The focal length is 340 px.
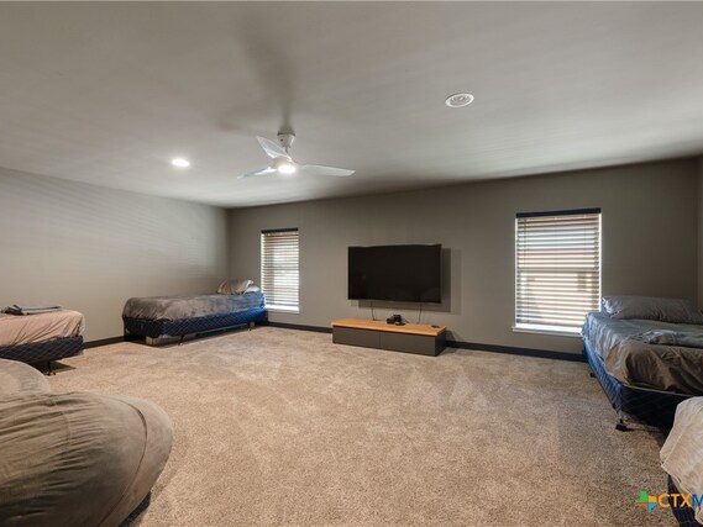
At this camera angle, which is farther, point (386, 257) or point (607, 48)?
point (386, 257)

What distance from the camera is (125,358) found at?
4.31 meters

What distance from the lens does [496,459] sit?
2.12 m

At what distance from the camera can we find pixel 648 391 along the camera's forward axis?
7.37 ft

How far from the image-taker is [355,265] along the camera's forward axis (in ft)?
18.5

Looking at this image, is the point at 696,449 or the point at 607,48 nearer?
the point at 696,449

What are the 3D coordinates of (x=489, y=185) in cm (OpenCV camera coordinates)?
(195, -110, 478)

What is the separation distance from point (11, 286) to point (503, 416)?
19.1ft

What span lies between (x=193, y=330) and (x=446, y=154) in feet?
14.8

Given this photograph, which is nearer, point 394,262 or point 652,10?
point 652,10

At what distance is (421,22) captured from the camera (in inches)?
64.8

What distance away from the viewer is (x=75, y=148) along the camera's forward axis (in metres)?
3.40

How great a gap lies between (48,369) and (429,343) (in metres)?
4.54

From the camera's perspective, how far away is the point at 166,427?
1585 millimetres

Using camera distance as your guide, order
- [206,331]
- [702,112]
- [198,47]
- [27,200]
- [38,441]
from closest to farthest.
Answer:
[38,441] → [198,47] → [702,112] → [27,200] → [206,331]

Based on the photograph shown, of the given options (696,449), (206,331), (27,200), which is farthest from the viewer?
(206,331)

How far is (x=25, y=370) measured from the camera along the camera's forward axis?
1867 mm

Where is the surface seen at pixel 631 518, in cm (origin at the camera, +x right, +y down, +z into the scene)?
(135, 123, 163)

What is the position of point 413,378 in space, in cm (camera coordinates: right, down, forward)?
(66, 124, 363)

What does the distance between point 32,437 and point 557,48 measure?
2854 mm

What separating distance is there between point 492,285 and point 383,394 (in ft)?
8.21

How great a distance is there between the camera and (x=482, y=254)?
15.9 feet

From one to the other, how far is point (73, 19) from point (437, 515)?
9.83ft
